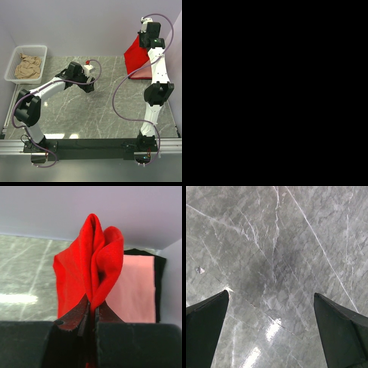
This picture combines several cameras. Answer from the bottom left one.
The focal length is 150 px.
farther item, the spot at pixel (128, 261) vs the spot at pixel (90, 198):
The spot at pixel (128, 261).
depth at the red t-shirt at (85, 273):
11.2 cm.
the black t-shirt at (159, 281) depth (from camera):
44.9 cm.
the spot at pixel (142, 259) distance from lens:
39.5 cm.
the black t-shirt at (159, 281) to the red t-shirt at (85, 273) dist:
40.1 cm.
